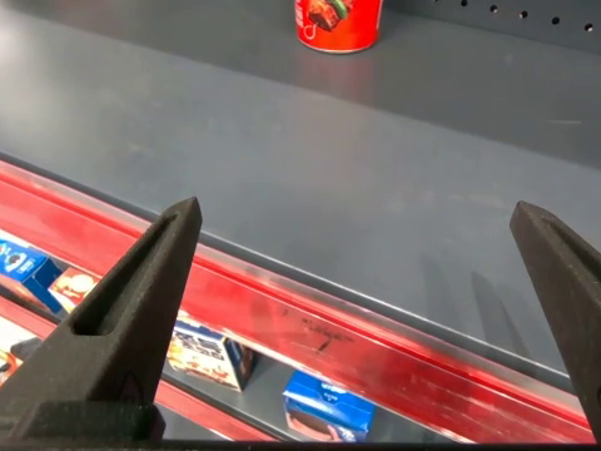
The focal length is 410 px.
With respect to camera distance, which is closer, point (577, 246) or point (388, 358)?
point (577, 246)

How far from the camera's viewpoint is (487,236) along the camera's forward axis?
0.611ft

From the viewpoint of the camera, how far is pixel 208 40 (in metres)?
0.30

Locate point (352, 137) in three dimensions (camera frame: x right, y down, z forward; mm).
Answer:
(30, -50, 233)

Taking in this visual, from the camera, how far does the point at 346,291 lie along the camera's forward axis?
0.17m

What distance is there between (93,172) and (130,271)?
151 millimetres

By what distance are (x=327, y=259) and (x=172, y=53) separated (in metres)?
0.20

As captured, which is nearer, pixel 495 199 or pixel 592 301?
pixel 592 301

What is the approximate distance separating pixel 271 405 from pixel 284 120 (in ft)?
1.17

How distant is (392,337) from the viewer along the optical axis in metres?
0.16

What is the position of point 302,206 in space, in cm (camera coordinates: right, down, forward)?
(0.1, -0.9, 20.4)

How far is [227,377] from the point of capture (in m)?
0.48

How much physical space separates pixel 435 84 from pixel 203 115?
0.15m

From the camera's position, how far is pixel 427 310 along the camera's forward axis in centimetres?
16.5

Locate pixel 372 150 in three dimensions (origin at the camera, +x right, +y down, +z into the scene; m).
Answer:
(0.040, -0.041, 0.225)

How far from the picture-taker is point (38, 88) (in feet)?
0.88

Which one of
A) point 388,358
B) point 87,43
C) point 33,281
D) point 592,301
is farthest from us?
point 33,281

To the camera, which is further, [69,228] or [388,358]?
[69,228]

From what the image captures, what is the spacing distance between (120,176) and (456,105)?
196 mm

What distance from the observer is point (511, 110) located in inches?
9.48

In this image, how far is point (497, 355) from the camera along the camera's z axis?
152mm

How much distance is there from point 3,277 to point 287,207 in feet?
1.56

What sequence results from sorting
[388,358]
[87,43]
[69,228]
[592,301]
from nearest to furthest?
[592,301], [388,358], [69,228], [87,43]
